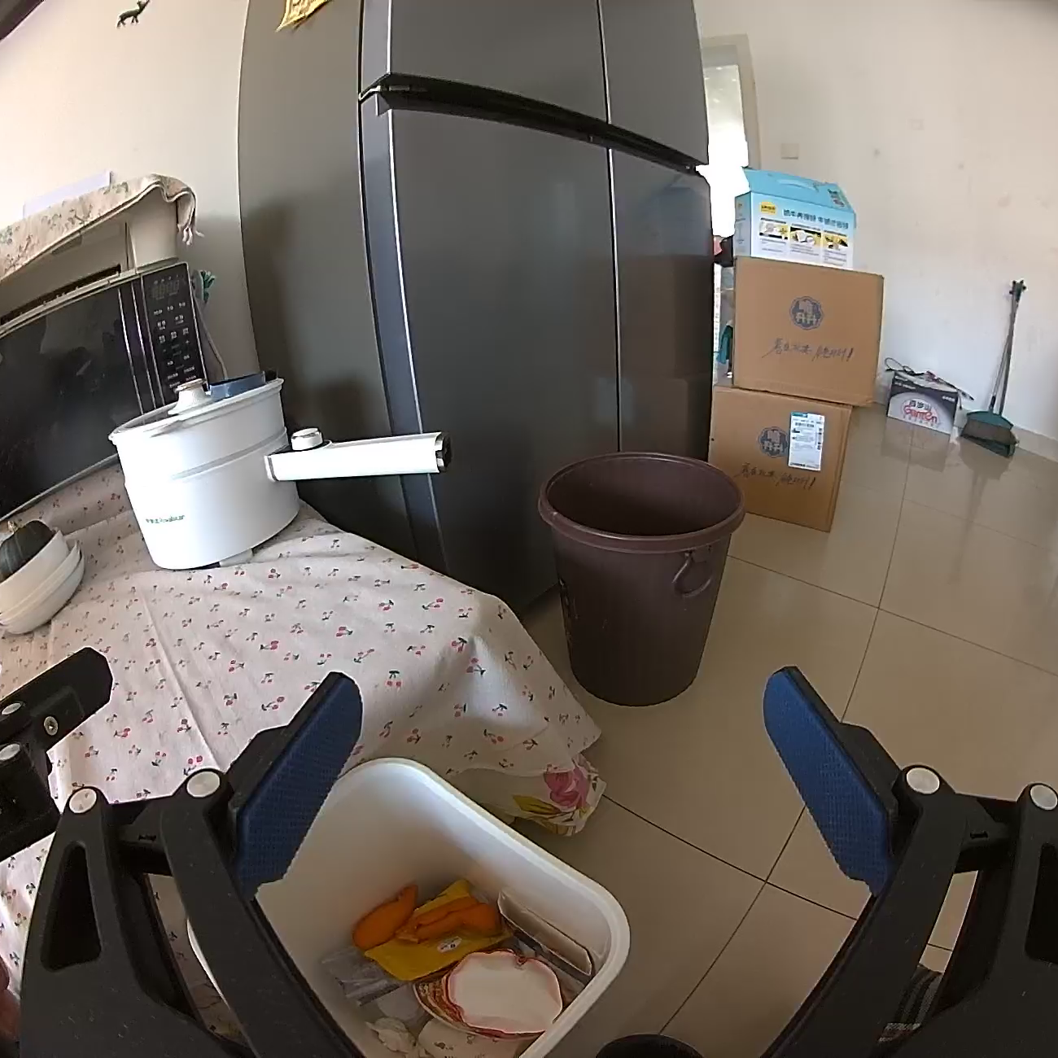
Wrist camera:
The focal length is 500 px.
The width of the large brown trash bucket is 0.212 m.
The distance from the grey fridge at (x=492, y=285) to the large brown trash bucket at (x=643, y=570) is 0.393 m.
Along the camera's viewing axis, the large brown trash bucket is 0.535 m out.
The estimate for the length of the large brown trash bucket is 0.356 m.
